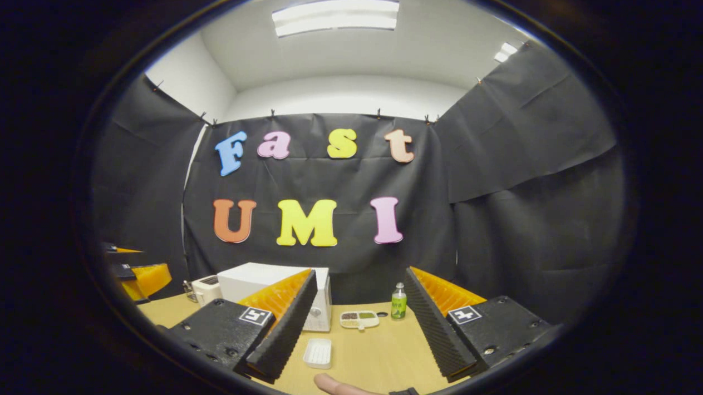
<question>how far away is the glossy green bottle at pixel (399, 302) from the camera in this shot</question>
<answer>Looks like 55.2 centimetres.</answer>
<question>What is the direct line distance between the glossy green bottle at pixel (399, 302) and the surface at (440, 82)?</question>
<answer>Roughly 309.7 centimetres in a straight line.</answer>
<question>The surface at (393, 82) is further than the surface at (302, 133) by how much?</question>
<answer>About 73.9 centimetres.</answer>
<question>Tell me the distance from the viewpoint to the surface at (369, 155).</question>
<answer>Roughly 112.6 centimetres.</answer>
